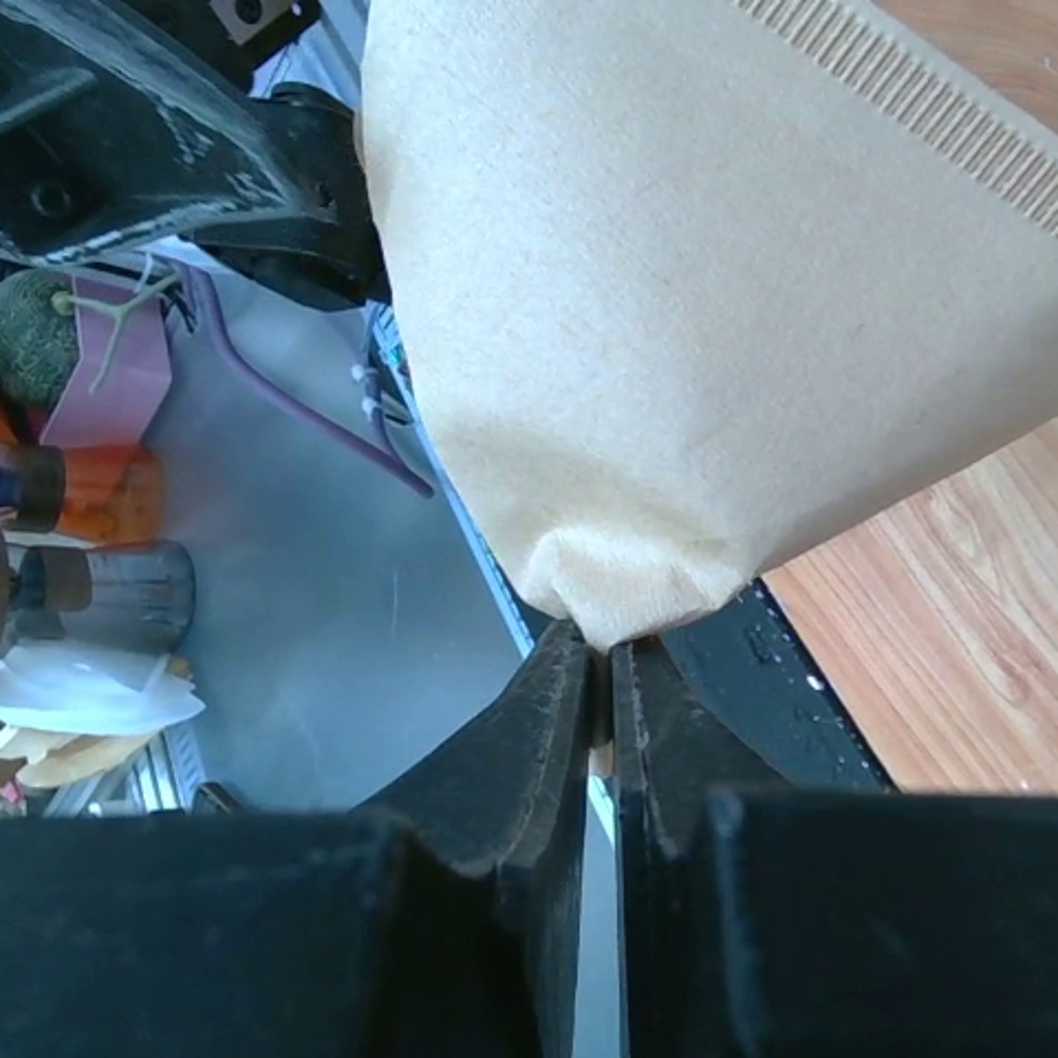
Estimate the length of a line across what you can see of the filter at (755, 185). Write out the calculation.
Actual span: about 7.9 cm
Edges: (415, 378), (961, 69)
Apparent span = sqrt((961 - 415)^2 + (378 - 69)^2) = 627 px
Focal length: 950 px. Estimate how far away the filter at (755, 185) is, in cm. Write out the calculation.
Depth = focal length * actual span / apparent span = 950 * 7.9 / 627 = 12.0 cm
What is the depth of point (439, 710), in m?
0.518
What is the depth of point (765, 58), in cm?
10.7
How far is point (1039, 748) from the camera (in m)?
0.307
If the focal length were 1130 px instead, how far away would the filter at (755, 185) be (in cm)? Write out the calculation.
Depth = focal length * actual span / apparent span = 1130 * 7.9 / 627 = 14.2 cm
